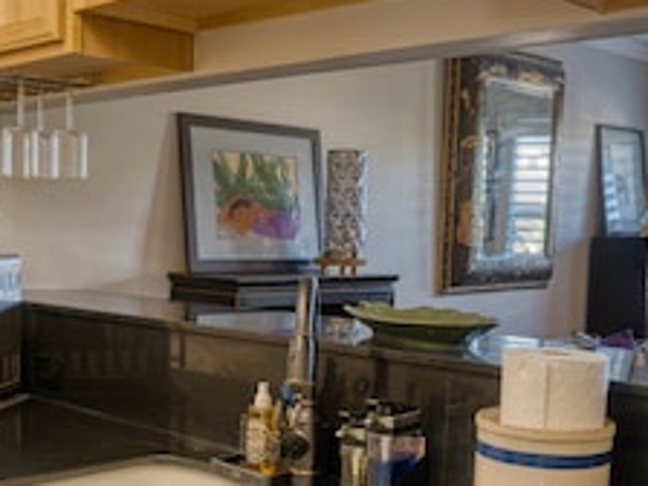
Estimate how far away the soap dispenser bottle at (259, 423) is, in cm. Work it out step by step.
Opposite edges: (265, 381), (265, 477)
Real size: about 17.6 cm
Size in pixels = 477 - 381 = 96 px
Focal length: about 990 px
Depth = focal length * real size / size in pixels = 990 * 17.6 / 96 = 181.5 cm
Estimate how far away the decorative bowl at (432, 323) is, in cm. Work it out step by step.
Opposite edges: (350, 314), (498, 323)
Real size: about 25.4 cm
Size in pixels = sqrt((498 - 350)^2 + (323 - 314)^2) = 148 px
Depth = focal length * real size / size in pixels = 990 * 25.4 / 148 = 169.9 cm
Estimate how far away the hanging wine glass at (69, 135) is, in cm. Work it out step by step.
Opposite edges: (69, 90), (71, 180)
Real size: about 21.7 cm
Size in pixels = sqrt((71 - 69)^2 + (180 - 90)^2) = 90 px
Depth = focal length * real size / size in pixels = 990 * 21.7 / 90 = 238.7 cm
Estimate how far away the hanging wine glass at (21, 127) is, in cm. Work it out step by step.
Opposite edges: (23, 83), (11, 177)
Real size: about 23.0 cm
Size in pixels = sqrt((23 - 11)^2 + (177 - 83)^2) = 95 px
Depth = focal length * real size / size in pixels = 990 * 23.0 / 95 = 239.7 cm
